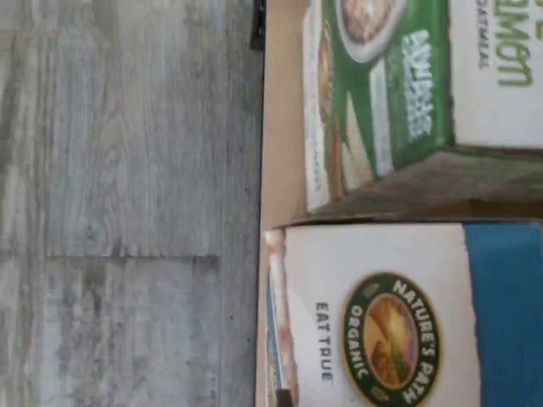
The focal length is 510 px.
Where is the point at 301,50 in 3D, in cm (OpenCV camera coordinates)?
(1.5, -10.9, 34.4)

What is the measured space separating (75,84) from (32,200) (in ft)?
0.322

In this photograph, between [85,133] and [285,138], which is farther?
[85,133]

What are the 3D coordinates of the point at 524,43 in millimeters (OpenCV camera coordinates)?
(65, -45, 136)

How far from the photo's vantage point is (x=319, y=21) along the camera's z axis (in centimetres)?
26.7

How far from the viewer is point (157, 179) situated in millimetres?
408

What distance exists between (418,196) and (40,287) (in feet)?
1.001

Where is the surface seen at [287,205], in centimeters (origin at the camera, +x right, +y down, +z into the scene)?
(0.6, -0.5, 33.3)

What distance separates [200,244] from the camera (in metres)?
0.405

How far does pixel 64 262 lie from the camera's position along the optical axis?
1.297 feet

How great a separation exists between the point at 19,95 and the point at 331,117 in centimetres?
28.7

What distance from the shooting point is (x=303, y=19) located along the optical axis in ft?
1.139

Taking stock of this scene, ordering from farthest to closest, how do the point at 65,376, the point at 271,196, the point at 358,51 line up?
the point at 65,376 → the point at 271,196 → the point at 358,51

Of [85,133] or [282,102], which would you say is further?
[85,133]

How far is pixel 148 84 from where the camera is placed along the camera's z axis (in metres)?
0.416

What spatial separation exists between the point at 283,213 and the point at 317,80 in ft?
0.309

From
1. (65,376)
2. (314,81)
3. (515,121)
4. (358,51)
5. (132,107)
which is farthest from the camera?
(132,107)

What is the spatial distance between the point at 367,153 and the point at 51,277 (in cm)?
29.9

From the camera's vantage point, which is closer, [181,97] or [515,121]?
[515,121]

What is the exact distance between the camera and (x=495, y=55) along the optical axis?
13.5 cm

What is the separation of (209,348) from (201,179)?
0.435 feet

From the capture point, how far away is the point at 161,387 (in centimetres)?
39.1

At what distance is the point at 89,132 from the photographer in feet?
1.337
